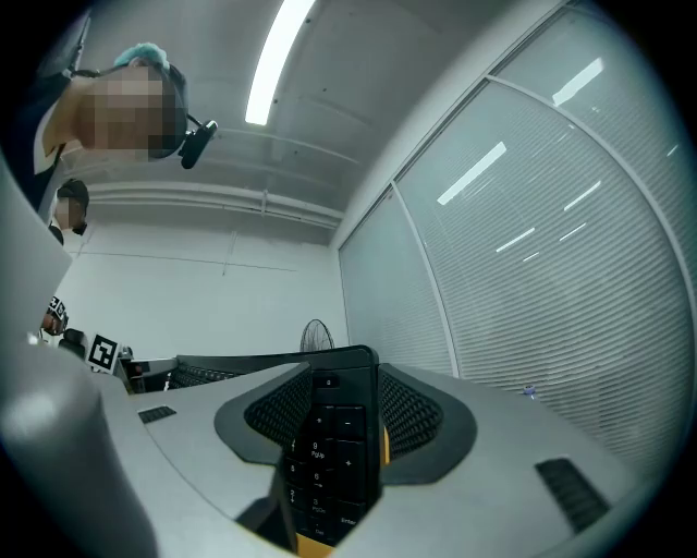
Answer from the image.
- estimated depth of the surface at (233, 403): 0.050 meters
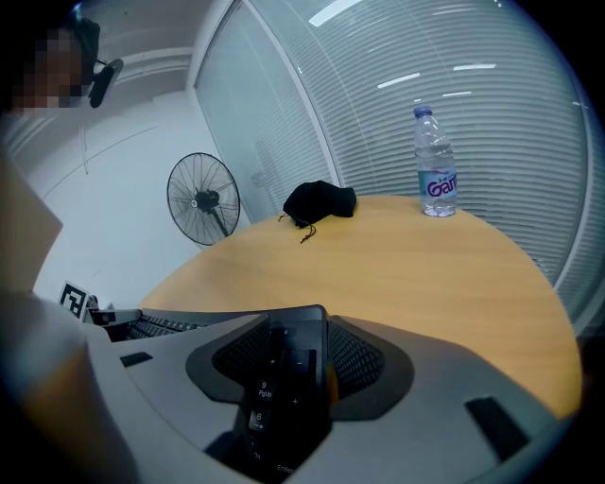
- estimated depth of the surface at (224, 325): 0.071 meters
